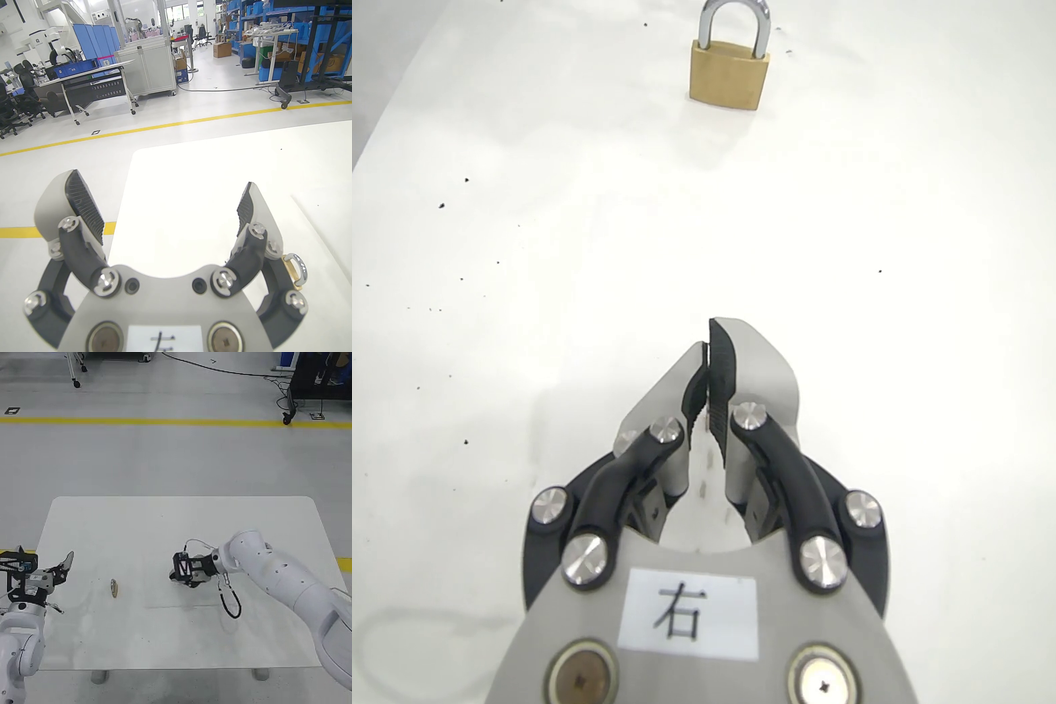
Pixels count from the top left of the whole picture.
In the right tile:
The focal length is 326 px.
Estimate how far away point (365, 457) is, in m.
0.15
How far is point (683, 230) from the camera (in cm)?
18.4
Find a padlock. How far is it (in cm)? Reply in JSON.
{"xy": [730, 73], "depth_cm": 18.5}
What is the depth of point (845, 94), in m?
0.21
